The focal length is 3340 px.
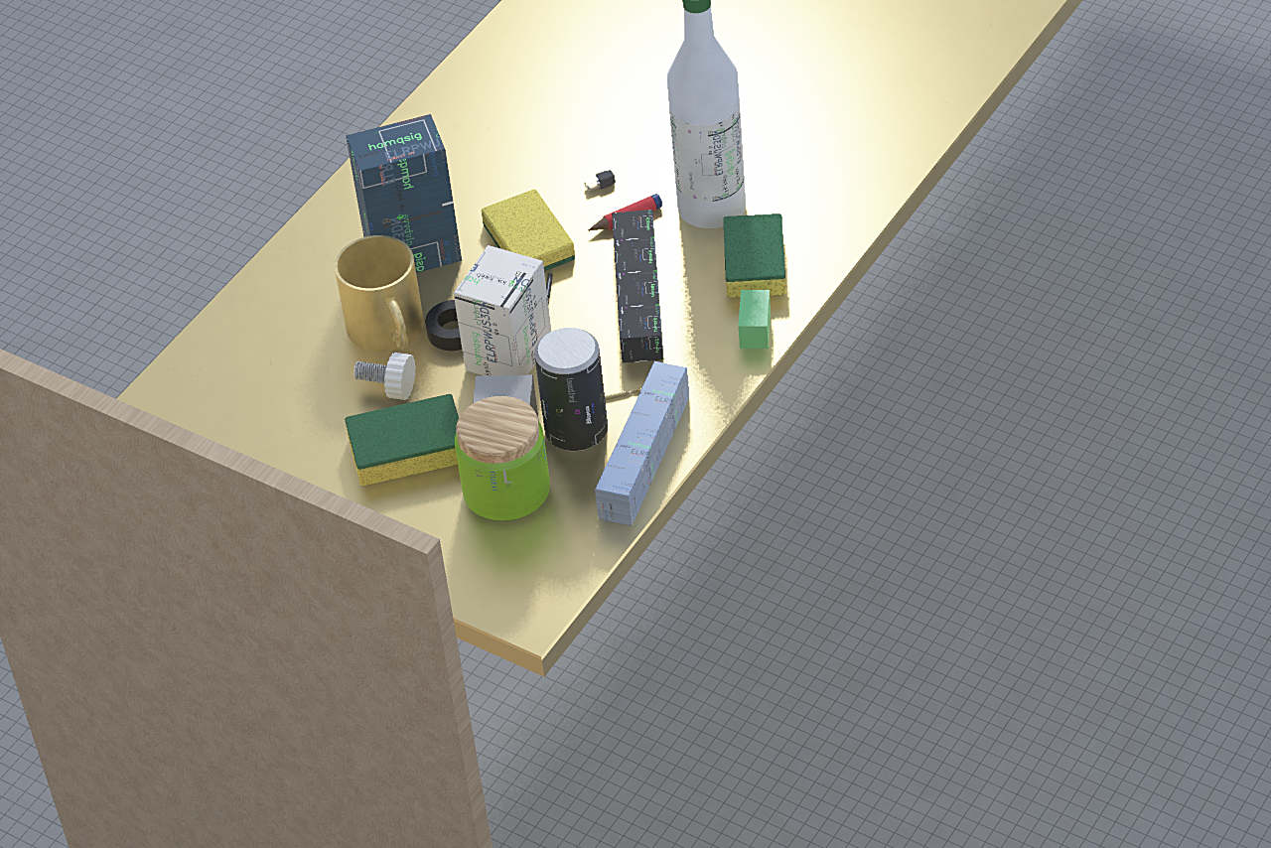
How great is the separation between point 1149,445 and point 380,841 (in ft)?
5.175

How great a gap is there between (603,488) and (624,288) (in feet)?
0.968

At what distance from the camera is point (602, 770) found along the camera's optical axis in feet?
13.871

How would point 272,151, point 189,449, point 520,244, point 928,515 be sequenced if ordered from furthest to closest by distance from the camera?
point 272,151, point 928,515, point 520,244, point 189,449

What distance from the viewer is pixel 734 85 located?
3.527 m

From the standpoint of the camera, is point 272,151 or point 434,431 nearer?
point 434,431

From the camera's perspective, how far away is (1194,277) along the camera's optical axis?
4762mm

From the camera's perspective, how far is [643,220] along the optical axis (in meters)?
3.611

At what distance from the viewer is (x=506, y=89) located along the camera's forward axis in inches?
150.92

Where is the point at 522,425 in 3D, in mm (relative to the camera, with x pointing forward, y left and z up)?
(3325, 112, -1)

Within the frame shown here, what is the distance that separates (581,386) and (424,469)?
0.630 feet

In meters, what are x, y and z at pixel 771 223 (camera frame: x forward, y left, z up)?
(3.603, -0.146, 0.216)

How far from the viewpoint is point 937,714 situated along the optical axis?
4251mm

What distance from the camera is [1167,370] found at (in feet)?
15.220

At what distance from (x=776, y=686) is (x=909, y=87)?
0.895 meters

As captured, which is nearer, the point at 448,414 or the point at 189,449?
the point at 189,449

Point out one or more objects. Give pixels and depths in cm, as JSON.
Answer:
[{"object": "box", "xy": [637, 286], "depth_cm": 354.1}]

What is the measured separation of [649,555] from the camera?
447.2 centimetres
